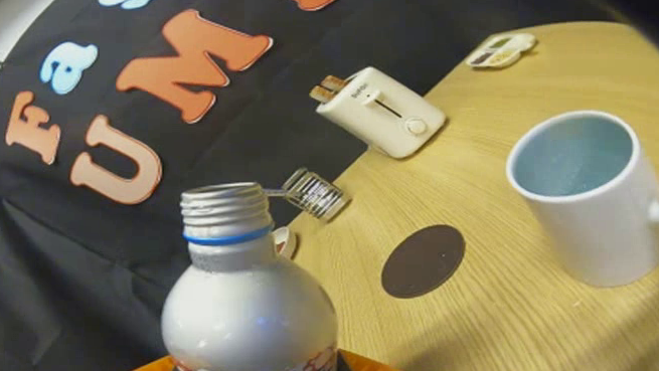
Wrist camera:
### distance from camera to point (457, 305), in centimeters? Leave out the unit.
18.2

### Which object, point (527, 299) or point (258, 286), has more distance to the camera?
point (527, 299)

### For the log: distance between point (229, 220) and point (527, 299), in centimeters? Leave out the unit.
15.8

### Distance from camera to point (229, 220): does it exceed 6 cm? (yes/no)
yes

